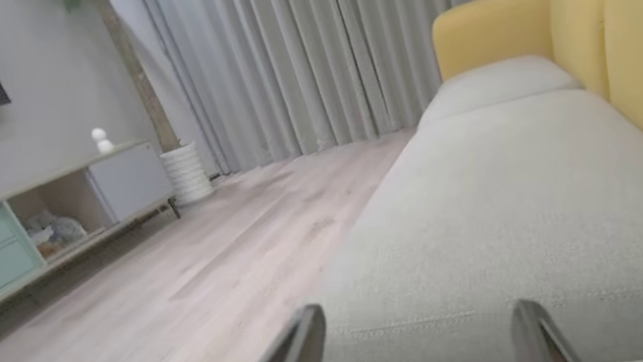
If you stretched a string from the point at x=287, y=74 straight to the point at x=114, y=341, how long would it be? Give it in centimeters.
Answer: It comes to 258.5 cm.
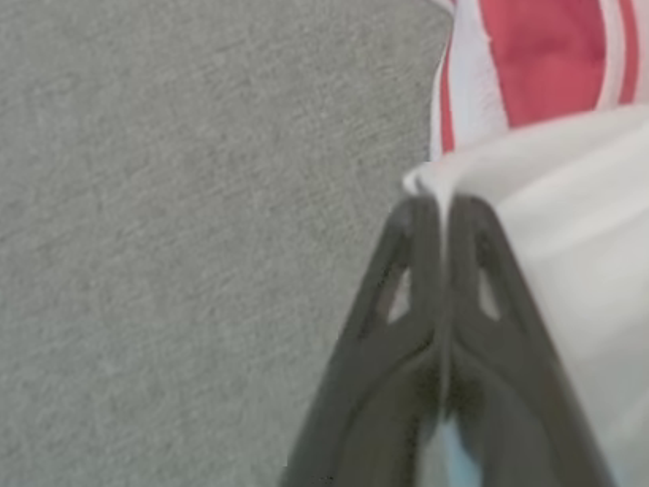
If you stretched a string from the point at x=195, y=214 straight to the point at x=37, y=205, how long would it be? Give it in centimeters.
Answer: It comes to 4.6 cm.
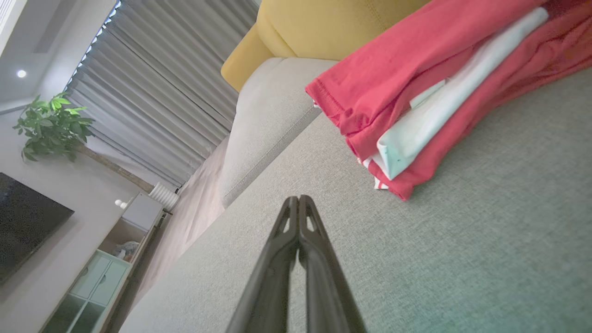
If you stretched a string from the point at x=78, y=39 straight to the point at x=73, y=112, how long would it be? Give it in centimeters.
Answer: It comes to 103.2 cm.
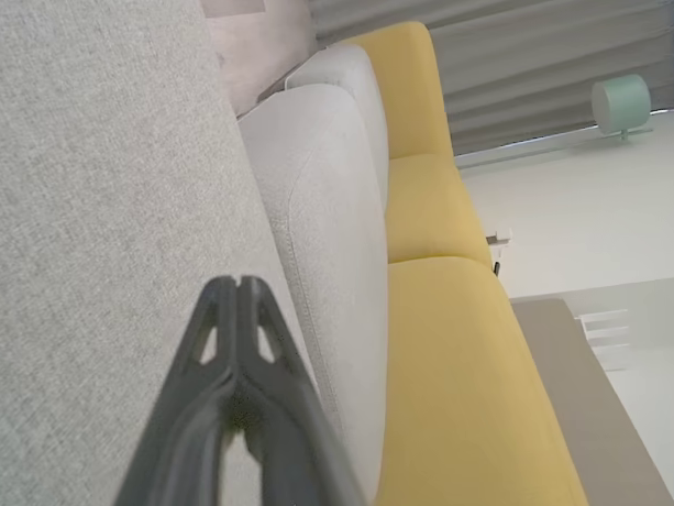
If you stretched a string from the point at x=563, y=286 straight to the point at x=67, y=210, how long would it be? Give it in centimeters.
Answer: It comes to 208.7 cm.
